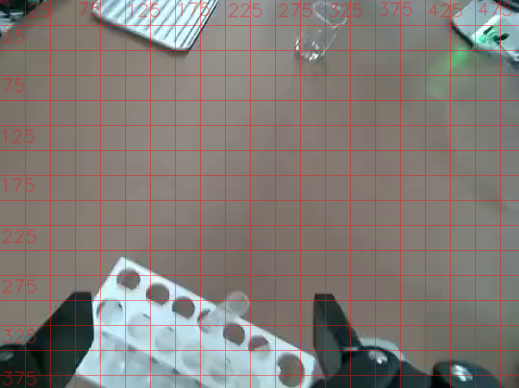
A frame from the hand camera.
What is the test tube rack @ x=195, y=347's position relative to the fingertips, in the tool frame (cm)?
2.3 cm left, 13.4 cm down and 18.1 cm forward, gripper frame.
